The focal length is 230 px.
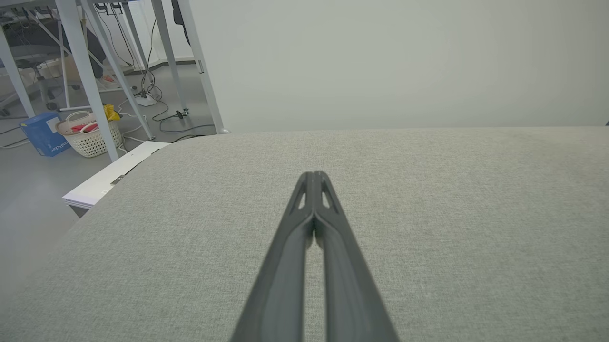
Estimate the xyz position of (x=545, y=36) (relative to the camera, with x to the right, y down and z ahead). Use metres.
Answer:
(0.565, -0.299, 0.506)

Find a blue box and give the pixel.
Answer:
(42, 135)

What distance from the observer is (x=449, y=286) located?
199mm

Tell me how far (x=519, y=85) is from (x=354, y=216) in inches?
25.43

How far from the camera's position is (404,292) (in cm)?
19.8

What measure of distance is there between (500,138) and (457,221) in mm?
254

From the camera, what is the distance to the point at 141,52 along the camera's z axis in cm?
203.8

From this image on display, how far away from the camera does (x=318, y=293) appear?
20.3 cm

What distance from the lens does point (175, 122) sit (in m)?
1.488

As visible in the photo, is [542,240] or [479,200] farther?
[479,200]

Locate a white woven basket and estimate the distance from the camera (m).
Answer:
[90,137], 1.123 m

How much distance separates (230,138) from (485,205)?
0.428 metres

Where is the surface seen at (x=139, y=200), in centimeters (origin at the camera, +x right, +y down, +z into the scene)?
(-23.7, 5.3, 32.8)

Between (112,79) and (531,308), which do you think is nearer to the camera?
(531,308)

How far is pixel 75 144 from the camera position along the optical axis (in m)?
1.146

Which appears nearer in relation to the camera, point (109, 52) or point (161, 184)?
point (161, 184)

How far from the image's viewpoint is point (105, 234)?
278 mm

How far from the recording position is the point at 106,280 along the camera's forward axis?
228mm

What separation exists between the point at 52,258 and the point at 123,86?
3.931ft
